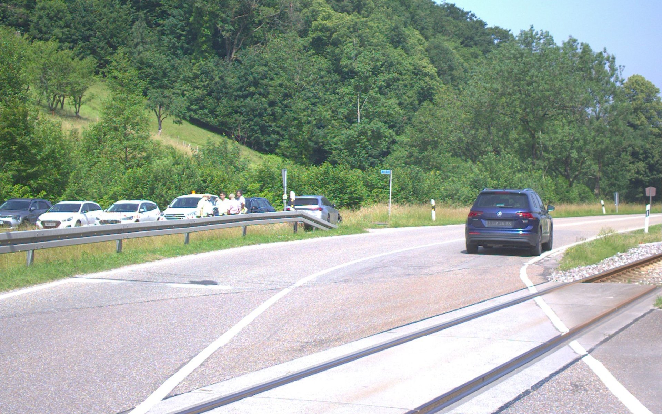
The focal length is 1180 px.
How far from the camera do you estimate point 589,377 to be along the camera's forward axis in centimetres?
937

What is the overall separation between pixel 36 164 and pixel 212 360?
54463mm

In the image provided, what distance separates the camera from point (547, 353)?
10.8 meters

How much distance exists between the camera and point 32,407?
310 inches

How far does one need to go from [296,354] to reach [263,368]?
89cm

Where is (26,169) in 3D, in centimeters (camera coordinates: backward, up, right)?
(-6426, 181, -1646)

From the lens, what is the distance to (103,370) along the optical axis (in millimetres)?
9323

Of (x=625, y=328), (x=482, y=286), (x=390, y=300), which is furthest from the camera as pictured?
(x=482, y=286)

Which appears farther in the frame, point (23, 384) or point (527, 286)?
point (527, 286)

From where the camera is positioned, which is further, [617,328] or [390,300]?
[390,300]

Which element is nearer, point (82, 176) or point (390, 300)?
point (390, 300)

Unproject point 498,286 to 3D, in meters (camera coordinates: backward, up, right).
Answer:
(-17.74, -1.25, 2.55)

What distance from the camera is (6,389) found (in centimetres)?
839

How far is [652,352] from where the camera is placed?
10.8 m

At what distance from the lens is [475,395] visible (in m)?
8.45

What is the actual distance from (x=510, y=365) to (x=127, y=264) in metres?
11.1

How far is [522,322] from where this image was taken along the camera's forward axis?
12970 mm

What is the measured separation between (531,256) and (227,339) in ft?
53.1

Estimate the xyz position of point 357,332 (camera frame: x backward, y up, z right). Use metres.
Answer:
(-12.12, -1.32, 0.29)

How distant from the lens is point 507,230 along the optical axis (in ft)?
90.9

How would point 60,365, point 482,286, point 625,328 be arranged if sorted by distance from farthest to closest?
point 482,286
point 625,328
point 60,365

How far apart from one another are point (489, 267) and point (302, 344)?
11498 millimetres

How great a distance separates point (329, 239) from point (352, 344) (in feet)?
62.4
